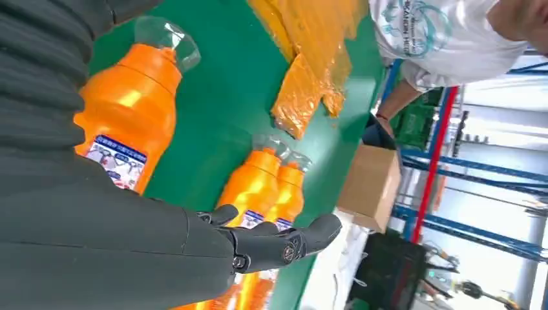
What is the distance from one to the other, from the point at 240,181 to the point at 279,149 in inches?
3.19

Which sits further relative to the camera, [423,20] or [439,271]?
[439,271]

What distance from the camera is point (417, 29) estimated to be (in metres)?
0.698

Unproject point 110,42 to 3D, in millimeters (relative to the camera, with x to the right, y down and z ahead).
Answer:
(-143, -100, 242)

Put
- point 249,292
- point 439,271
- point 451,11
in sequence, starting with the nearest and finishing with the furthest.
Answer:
point 249,292
point 451,11
point 439,271

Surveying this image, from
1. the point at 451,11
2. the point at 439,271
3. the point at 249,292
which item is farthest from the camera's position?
the point at 439,271

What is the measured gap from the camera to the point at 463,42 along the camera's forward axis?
2.182 ft

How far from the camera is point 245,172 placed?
15.42 inches

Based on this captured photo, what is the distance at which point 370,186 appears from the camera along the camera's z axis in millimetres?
788

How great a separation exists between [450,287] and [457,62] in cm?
326.4

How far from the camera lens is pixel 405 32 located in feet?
2.366

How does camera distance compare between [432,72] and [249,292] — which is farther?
[432,72]

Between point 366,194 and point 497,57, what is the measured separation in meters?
0.457

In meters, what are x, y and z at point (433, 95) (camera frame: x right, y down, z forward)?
(1.450, -0.556, 2.524)

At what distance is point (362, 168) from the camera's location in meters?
0.815

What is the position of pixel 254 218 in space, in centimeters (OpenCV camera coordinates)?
(-2.7, 8.5, 38.6)

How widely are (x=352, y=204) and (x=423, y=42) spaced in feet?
1.524

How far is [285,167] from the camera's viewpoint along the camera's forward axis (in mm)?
461

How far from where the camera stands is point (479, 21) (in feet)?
2.002

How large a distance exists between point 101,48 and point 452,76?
0.841 metres

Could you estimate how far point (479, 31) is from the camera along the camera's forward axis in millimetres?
624

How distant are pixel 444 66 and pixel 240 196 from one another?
2.265 ft

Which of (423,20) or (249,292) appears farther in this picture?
(423,20)
